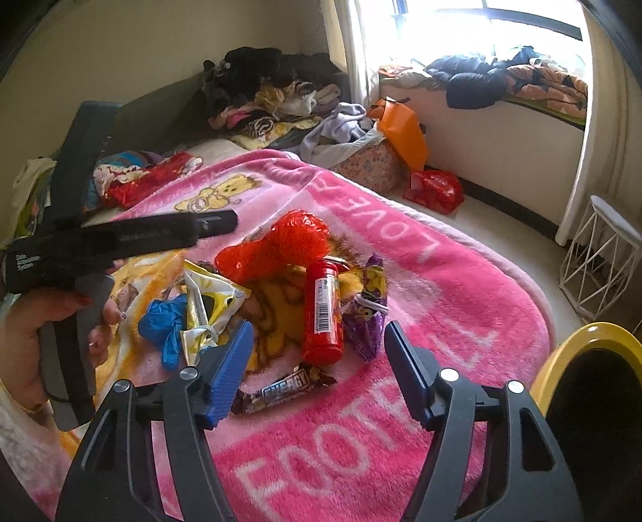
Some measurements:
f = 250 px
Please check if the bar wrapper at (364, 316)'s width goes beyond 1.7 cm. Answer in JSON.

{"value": true}

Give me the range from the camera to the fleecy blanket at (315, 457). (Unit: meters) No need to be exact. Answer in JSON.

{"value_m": 0.13}

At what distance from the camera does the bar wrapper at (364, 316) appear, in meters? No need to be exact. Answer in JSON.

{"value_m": 0.19}

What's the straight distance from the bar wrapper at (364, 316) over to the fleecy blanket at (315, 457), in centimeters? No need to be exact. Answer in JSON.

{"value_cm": 11}

